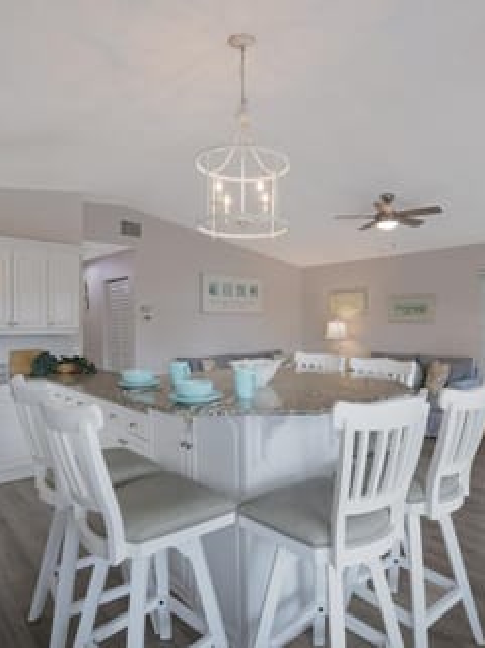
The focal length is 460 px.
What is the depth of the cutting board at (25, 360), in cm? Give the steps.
Endpoints: (9, 353), (41, 353)
Real size ≈ 25.1 cm
Size in the image = 41 - 9 = 32 px
Distance = focal length × real size / size in the image = 460 × 25.1 / 32 = 360.8 cm
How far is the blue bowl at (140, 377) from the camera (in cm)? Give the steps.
Endpoints: (120, 376), (155, 376)
Real size ≈ 19.1 cm
Size in the image = 155 - 120 = 35 px
Distance = focal length × real size / size in the image = 460 × 19.1 / 35 = 251.0 cm
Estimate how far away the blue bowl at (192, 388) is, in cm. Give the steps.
Endpoints: (174, 387), (214, 387)
Real size ≈ 17.2 cm
Size in the image = 214 - 174 = 40 px
Distance = focal length × real size / size in the image = 460 × 17.2 / 40 = 197.8 cm
